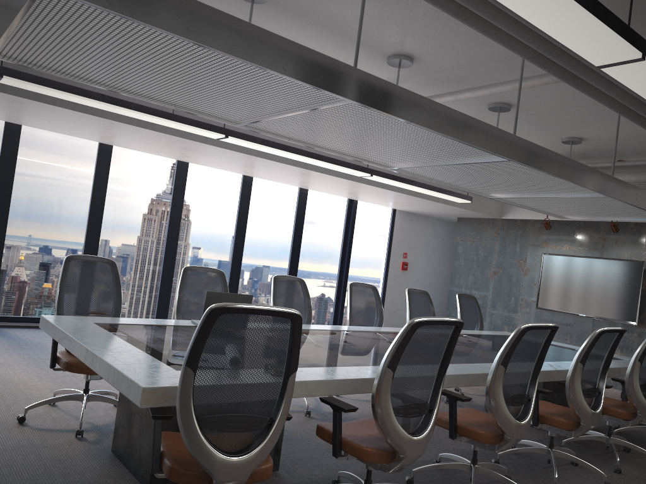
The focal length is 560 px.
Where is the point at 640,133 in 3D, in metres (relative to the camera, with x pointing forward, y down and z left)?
(6.70, -1.30, -3.80)

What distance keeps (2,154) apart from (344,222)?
5711 mm

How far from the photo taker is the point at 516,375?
352cm

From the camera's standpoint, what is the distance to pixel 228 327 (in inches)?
87.5

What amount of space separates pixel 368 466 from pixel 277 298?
8.23 feet

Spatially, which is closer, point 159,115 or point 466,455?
point 466,455

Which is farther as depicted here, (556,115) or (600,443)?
(556,115)

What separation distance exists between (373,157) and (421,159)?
1.45 feet

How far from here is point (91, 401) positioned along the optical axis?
4066 millimetres

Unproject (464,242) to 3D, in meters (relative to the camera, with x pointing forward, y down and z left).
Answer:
(10.89, 0.02, -2.76)

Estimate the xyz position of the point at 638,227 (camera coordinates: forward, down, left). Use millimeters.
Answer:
(8432, -214, -4749)

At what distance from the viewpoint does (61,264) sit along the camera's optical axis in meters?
7.51

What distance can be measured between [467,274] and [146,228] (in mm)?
5995

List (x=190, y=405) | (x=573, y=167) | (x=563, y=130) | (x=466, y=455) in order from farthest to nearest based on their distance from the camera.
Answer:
(x=563, y=130) → (x=573, y=167) → (x=466, y=455) → (x=190, y=405)

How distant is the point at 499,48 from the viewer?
188 inches

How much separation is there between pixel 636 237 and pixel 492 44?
17.1ft

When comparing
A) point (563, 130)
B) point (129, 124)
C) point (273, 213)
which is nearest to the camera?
point (129, 124)

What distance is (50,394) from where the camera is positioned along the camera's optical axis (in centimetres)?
452

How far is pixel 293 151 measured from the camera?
609 centimetres

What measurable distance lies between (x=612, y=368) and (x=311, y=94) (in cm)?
369

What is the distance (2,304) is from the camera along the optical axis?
7104 mm

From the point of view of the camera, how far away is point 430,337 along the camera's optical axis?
2872 millimetres
